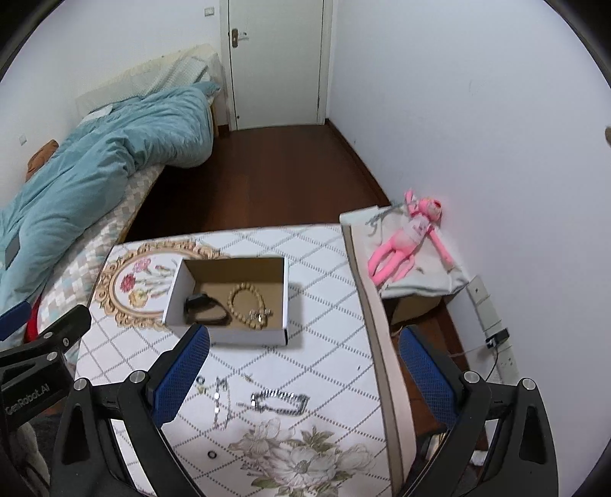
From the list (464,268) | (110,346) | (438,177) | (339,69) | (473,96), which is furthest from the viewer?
(339,69)

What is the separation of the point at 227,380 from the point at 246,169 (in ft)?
4.635

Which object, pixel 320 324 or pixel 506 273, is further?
pixel 506 273

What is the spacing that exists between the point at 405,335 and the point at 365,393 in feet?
0.834

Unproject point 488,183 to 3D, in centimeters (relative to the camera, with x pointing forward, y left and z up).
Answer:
(49.4, -52.0, 21.4)

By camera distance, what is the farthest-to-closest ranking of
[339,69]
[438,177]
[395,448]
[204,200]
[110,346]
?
[339,69], [204,200], [438,177], [110,346], [395,448]

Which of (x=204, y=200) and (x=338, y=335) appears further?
(x=204, y=200)

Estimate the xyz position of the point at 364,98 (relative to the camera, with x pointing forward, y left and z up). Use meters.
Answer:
(1.158, -0.363, 0.963)

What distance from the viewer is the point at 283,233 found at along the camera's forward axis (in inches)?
19.17

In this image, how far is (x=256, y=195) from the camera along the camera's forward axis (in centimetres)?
126.9

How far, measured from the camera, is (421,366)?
0.082 meters

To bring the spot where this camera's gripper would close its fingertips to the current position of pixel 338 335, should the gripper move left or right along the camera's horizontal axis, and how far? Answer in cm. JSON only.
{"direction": "right", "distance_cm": 5.2}

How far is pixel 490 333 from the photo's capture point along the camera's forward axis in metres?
0.533

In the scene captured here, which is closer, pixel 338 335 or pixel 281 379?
pixel 281 379

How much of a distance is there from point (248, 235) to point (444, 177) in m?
0.681

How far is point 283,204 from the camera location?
1224 mm

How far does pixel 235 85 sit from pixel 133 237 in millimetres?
1511

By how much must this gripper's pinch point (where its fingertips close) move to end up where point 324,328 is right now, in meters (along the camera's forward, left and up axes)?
(0.232, -0.031, -0.072)

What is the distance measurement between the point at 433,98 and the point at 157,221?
143.5 cm

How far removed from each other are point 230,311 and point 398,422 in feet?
1.042

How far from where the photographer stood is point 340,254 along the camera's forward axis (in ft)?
1.496

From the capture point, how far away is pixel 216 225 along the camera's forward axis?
3.688 feet

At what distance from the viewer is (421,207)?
761mm

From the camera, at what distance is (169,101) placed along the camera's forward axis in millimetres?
992

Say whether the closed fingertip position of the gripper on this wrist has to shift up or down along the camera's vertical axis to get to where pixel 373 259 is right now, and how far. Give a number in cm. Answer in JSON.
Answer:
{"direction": "up", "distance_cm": 3.7}

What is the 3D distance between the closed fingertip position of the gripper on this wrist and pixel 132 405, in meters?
0.098

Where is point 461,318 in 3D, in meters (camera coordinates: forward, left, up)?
(0.683, -0.551, -0.208)
